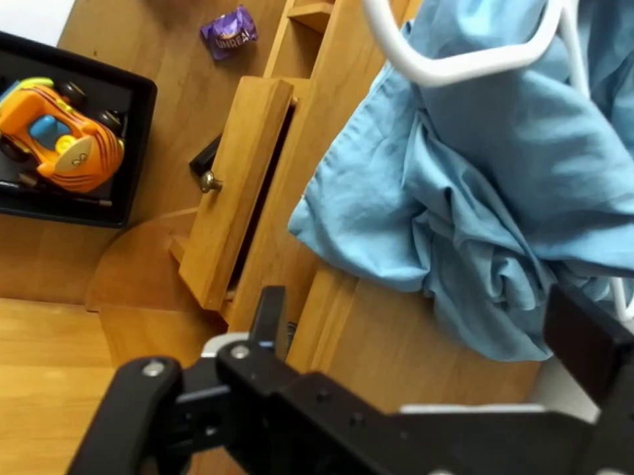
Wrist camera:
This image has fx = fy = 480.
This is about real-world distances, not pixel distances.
Q: What distance separates the spot at pixel 238,41 from the spot at pixel 599,149?
A: 48.0 cm.
Q: The spot at pixel 400,134 closer than 40 cm to the lens? Return a boolean.
A: True
Q: How much distance separates the camera from the spot at pixel 238,41?
A: 57.6 cm.
Q: Which is at a greater distance from the camera, the spot at pixel 209,80 or the spot at pixel 465,439?
A: The spot at pixel 209,80.
Q: How far from the camera would you say the spot at pixel 73,291 is?
A: 59.2 cm.
Q: Are the camera and the spot at pixel 599,149 separated by more than 35 cm? Return a boolean.
A: False
Q: Checking: how far is the spot at pixel 310,408 from my camera right now?
A: 8.8 cm.
